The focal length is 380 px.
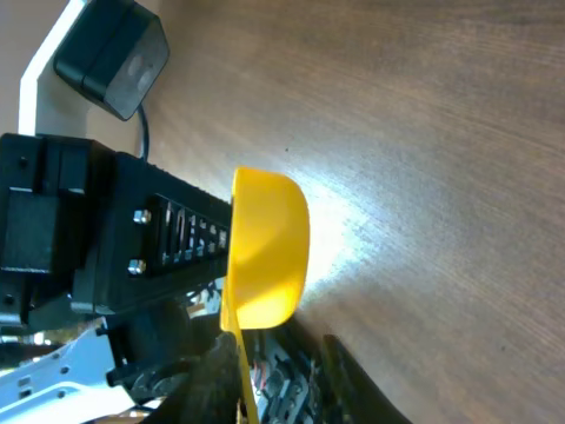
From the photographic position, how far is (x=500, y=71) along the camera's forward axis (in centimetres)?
24.7

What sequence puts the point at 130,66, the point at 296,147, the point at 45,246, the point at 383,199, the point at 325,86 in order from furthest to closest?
the point at 296,147
the point at 325,86
the point at 383,199
the point at 130,66
the point at 45,246

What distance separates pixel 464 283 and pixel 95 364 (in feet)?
0.954

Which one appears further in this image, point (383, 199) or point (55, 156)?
point (383, 199)

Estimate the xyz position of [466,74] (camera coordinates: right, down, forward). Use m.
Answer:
(0.128, -0.095, 0.264)

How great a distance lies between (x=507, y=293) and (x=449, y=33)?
185 millimetres

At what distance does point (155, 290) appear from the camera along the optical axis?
0.509ft

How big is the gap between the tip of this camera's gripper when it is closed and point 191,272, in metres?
0.077

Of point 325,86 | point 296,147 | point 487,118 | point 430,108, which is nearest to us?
point 487,118

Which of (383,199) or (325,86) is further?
(325,86)

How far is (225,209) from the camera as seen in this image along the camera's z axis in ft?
0.550

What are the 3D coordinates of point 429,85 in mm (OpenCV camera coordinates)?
(110, -95, 286)

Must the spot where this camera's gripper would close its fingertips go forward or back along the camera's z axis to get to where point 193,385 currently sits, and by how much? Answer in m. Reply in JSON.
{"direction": "back", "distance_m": 0.029}

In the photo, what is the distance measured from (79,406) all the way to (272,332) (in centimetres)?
17.9

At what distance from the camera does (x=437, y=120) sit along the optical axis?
281 millimetres

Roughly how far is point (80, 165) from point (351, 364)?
0.108m

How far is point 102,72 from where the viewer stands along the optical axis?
0.153 metres

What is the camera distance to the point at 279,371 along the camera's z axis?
1.222 ft

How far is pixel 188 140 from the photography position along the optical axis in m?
0.606

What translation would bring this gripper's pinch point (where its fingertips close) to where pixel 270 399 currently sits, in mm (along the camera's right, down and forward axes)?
(-12, 153, 286)

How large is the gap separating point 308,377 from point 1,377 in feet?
0.844

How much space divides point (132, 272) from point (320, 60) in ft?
0.988

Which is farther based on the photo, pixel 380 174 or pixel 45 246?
pixel 380 174

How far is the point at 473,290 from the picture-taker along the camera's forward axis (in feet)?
0.852

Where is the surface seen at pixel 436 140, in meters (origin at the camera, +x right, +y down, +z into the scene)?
(0.113, -0.053, 0.282)

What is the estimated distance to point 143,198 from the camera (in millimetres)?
153

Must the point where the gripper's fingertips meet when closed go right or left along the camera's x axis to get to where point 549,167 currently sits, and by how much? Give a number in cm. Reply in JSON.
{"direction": "right", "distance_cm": 15.9}
